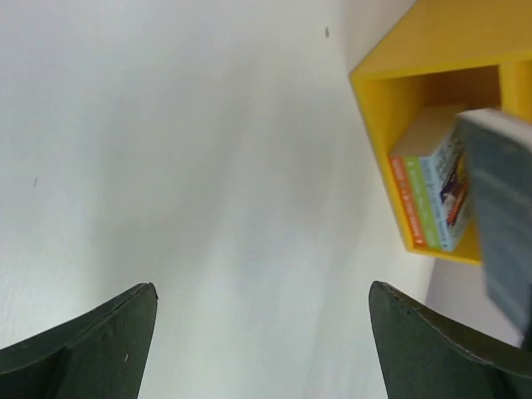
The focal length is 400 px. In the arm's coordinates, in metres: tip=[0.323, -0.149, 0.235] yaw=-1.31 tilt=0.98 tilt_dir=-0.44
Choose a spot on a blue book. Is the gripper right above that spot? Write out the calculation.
Blue book: at (521, 163)
Spot straight below the gripper: (68, 230)
Error right in the picture ≈ 0.205 m
Error up in the picture ≈ 0.049 m
Picture right, in the arm's axes = (cos(yaw), sin(yaw)) = (cos(-1.31), sin(-1.31)) = (0.258, -0.966)
Picture up, in the arm's axes = (-sin(yaw), cos(yaw)) = (0.966, 0.258)
Move = error right * picture right + error up * picture up = 0.205 * (0.258, -0.966) + 0.049 * (0.966, 0.258) = (0.100, -0.185) m
New position = tip + move = (0.323, -0.149) + (0.100, -0.185) = (0.423, -0.334) m
Distance to move = sqrt(0.100^2 + (-0.185)^2) = 0.210 m
Lined up (within 0.02 m)? 0.210 >= 0.02, so no
